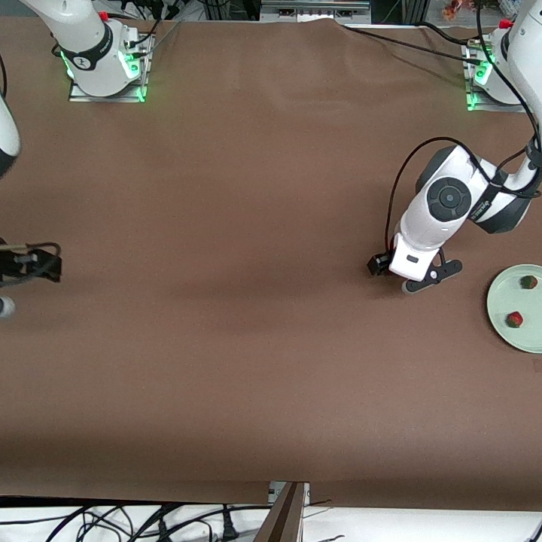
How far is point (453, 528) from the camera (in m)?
0.95
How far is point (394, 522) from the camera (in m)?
0.95
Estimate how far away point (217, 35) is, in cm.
131.8
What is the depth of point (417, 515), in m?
0.95
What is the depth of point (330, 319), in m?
1.07
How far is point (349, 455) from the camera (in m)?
0.99
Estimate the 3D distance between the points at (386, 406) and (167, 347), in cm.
48.0
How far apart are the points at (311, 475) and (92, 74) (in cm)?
105.0
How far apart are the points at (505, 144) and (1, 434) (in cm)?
130.8
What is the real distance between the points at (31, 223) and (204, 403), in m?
0.59
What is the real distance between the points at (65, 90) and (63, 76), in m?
0.04
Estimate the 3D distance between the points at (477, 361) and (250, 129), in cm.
76.5
